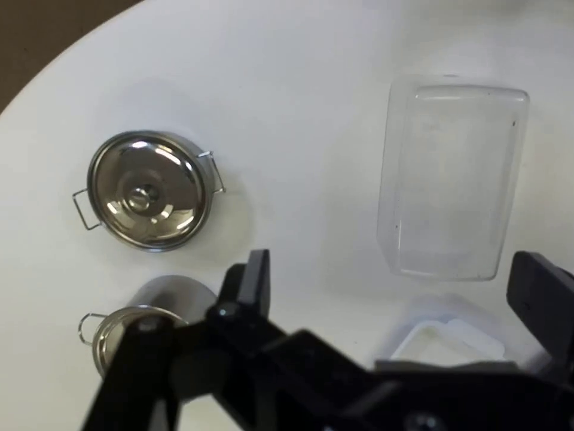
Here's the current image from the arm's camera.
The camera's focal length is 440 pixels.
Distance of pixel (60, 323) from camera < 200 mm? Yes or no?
No

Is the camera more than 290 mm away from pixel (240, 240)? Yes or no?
Yes

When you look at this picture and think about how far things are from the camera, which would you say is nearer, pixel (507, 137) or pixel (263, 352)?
The closer one is pixel (263, 352).

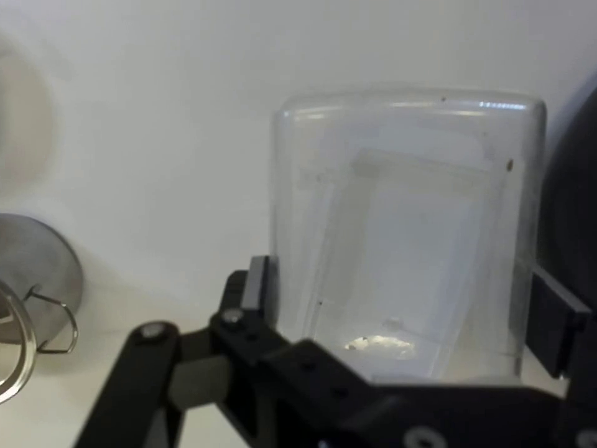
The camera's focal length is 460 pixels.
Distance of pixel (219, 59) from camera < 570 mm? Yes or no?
Yes

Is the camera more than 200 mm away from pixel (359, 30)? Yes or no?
Yes

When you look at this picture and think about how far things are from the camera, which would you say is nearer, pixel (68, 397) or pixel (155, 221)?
The closer one is pixel (155, 221).

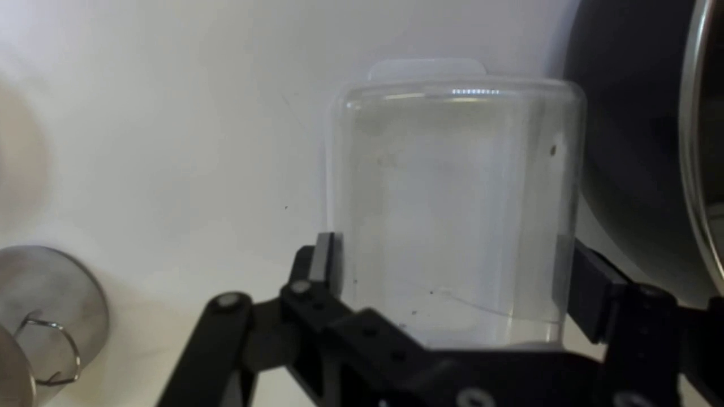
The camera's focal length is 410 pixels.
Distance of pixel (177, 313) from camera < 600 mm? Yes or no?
Yes

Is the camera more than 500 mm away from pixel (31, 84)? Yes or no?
No

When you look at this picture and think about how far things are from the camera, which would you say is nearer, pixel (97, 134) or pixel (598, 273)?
The closer one is pixel (598, 273).

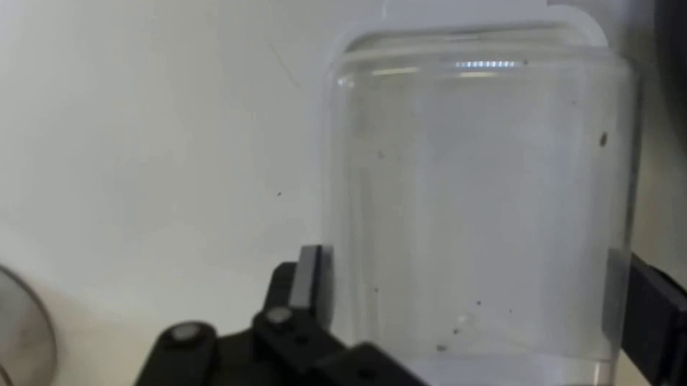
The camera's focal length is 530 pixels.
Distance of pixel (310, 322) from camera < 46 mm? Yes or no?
No

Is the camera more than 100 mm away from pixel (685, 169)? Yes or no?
Yes

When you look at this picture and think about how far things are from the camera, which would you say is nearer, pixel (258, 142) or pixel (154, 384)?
The closer one is pixel (154, 384).

